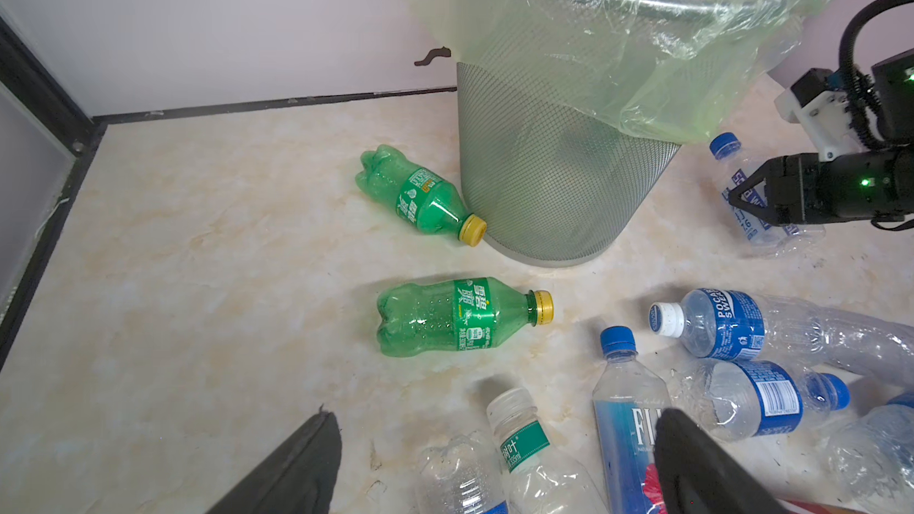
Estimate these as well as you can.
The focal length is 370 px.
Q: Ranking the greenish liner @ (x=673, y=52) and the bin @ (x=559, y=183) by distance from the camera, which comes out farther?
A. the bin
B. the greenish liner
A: A
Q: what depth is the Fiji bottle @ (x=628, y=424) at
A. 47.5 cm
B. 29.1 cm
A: B
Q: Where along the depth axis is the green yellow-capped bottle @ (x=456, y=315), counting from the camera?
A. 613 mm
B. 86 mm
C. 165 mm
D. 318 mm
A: D
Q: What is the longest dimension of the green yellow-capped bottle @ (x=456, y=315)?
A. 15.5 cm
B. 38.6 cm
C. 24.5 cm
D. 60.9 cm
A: A
